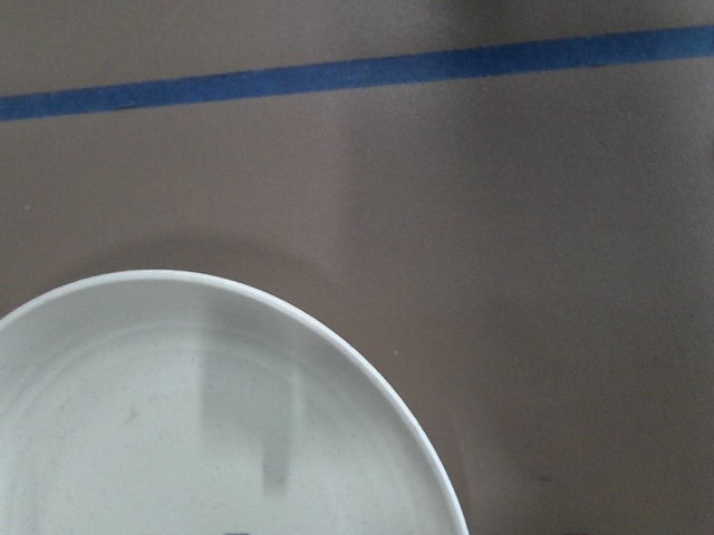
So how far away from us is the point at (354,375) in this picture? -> roughly 6.6 inches
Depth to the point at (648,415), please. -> roughly 6.4 inches
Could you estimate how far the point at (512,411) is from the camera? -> roughly 6.7 inches
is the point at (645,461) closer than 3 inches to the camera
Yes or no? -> no
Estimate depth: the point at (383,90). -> roughly 7.1 inches
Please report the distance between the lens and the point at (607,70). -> roughly 6.6 inches
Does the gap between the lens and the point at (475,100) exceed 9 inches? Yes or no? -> no
